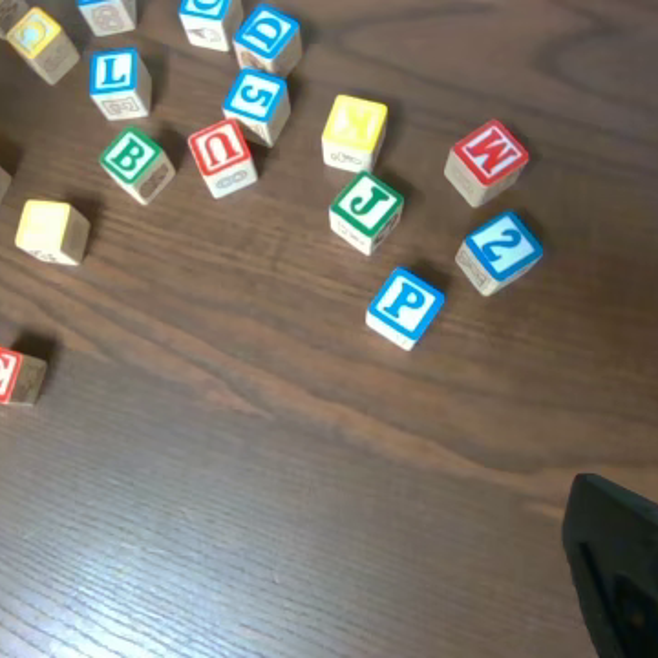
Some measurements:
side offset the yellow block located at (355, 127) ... 6 cm to the right
